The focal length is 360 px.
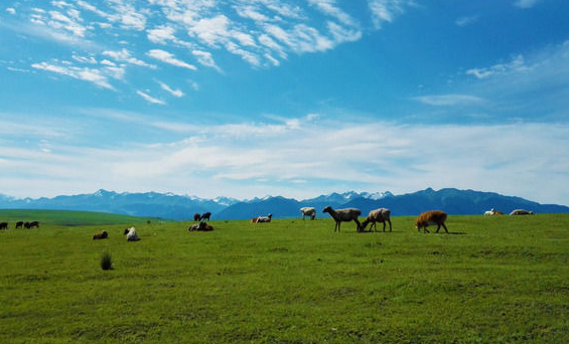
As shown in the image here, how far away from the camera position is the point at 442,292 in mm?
15261

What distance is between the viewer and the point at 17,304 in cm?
1605

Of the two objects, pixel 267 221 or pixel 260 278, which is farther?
pixel 267 221

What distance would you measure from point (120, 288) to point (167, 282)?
87.6 inches

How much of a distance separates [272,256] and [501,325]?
14656 millimetres

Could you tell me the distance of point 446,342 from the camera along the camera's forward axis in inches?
433

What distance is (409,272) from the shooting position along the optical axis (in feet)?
61.2

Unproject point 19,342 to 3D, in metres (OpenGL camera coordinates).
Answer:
(-8.68, -5.61, -12.02)

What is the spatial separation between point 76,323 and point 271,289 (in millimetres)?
7759

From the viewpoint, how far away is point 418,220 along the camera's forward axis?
34145mm

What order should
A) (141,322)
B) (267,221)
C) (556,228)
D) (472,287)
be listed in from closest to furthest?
(141,322), (472,287), (556,228), (267,221)

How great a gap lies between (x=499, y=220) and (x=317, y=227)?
20031mm

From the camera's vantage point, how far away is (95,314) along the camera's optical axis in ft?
46.9

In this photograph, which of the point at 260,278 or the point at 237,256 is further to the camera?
the point at 237,256

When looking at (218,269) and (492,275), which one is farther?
(218,269)

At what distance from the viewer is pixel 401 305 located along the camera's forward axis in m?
14.1

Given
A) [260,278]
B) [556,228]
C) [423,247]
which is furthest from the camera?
[556,228]

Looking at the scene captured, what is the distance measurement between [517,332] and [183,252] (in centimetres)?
2189

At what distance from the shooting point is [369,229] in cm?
3739

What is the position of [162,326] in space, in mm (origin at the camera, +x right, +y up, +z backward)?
(-4308, -5491, -12948)

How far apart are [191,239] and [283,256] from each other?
13.3 meters

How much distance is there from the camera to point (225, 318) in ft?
44.0

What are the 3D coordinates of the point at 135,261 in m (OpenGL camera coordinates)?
(-10.12, -6.09, -24.82)
